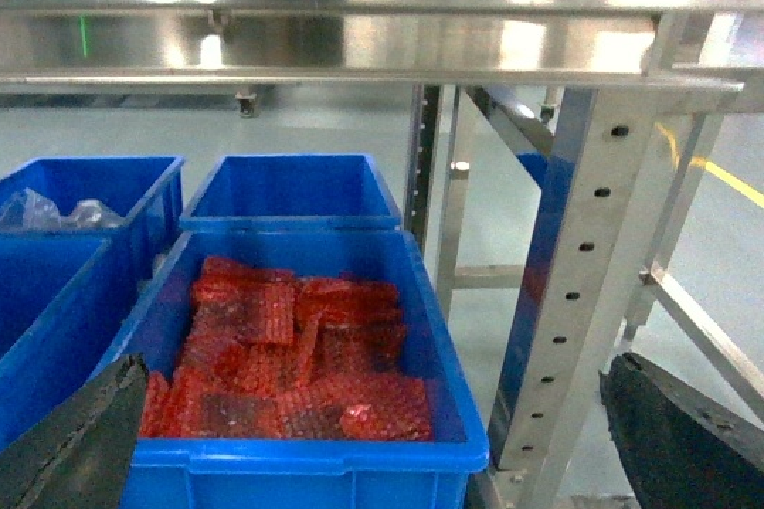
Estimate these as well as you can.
In this camera frame, the fingers aim at the blue bin at pixel column 194, row 502 once they move down.
The left/right displacement of the blue bin at pixel column 194, row 502 relative to the tool tip is 11.8 cm left.
The gripper's remaining advance to be level with the blue bin at pixel column 194, row 502 is 21.9 cm.
